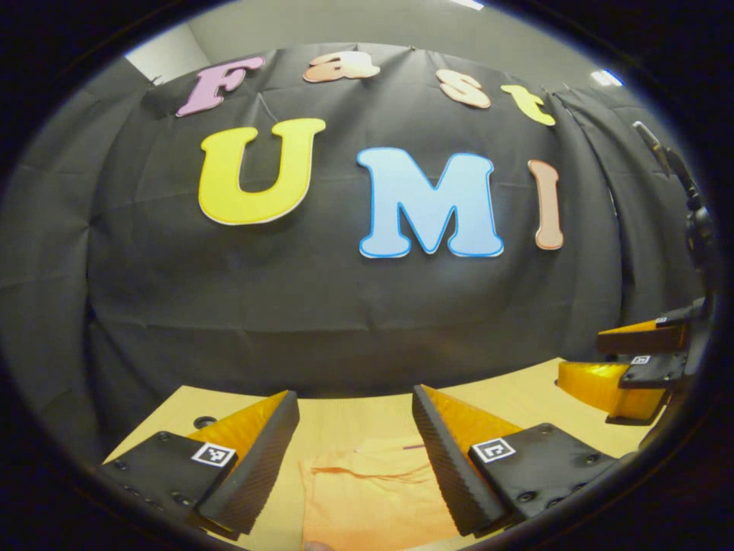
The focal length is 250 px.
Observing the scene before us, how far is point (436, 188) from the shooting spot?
60.0 cm

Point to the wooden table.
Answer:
(529, 398)

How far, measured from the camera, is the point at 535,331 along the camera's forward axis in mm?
614

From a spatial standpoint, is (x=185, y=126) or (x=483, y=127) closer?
(x=185, y=126)

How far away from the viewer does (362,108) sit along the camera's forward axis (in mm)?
600

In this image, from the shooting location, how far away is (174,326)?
1.658 feet

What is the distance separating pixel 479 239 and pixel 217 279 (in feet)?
2.253

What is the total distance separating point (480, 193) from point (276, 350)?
72.9 cm

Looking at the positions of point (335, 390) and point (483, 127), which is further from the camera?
point (483, 127)

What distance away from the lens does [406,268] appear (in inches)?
22.66

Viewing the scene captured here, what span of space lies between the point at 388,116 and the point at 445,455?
2.742 feet

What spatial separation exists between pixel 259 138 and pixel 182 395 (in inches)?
32.55

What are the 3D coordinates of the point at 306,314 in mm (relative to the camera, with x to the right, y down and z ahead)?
(-140, 105, 555)

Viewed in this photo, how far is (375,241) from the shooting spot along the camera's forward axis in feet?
1.879

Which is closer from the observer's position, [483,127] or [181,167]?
[181,167]

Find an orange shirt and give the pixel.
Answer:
(365,493)

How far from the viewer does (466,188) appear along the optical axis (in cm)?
61.0

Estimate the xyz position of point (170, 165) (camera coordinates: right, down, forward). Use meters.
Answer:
(-0.589, -0.393, 0.494)

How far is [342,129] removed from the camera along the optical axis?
1.937 ft
